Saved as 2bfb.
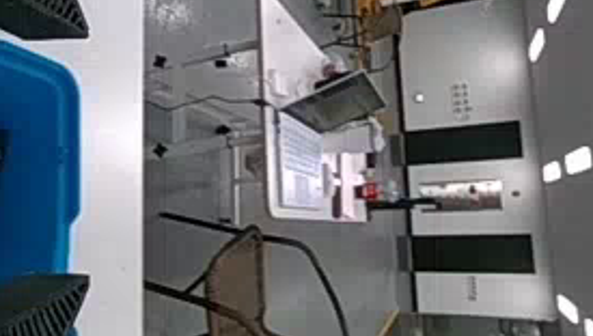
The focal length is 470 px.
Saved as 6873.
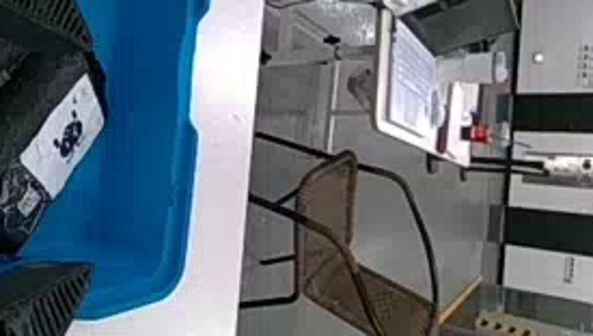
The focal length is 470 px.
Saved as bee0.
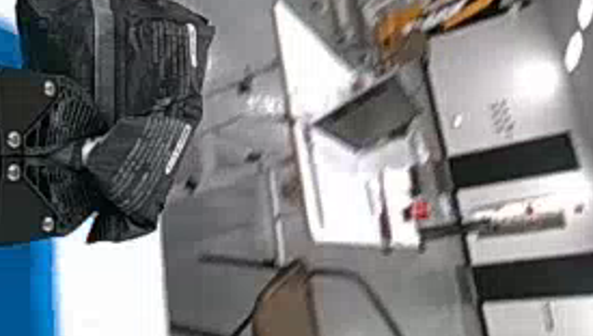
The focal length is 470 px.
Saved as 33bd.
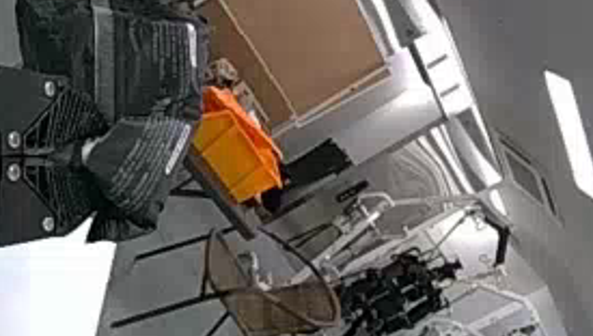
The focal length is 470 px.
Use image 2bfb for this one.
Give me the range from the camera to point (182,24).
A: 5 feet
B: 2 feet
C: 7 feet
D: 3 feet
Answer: C
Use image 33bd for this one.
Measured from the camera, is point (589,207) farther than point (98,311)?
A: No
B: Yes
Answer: B
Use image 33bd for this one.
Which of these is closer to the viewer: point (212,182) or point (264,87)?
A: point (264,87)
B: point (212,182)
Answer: B
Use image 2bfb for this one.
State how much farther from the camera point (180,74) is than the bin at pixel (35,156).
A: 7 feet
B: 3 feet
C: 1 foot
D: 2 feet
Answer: B
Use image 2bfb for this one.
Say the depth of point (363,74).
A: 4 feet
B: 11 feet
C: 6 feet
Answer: A
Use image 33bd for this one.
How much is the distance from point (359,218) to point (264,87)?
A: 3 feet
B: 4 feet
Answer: B
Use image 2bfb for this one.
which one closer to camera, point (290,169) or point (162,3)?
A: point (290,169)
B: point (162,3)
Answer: A
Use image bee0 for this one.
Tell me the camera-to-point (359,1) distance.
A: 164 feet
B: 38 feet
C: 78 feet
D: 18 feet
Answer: D
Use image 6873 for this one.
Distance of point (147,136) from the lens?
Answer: 1 foot
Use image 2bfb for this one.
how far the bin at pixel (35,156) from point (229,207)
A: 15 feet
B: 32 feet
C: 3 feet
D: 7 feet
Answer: D
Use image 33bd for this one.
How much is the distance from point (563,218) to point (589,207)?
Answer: 2 feet
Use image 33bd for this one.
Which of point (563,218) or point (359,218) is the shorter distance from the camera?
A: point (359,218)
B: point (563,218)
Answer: A
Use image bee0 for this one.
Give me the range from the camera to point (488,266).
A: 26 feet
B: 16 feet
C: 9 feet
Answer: A
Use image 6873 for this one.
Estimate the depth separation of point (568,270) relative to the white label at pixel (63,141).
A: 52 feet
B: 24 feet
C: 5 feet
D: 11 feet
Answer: B
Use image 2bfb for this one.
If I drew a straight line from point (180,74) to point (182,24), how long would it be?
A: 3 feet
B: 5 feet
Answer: A
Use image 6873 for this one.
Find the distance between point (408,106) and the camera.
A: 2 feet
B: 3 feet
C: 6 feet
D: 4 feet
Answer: D
